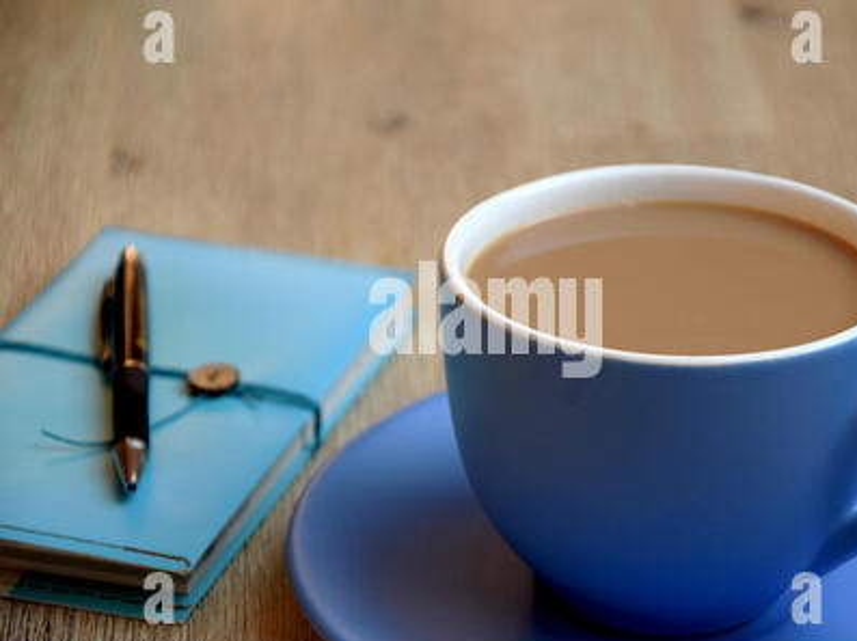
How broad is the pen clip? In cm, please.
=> 0.4
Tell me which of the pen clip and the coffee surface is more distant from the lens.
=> pen clip
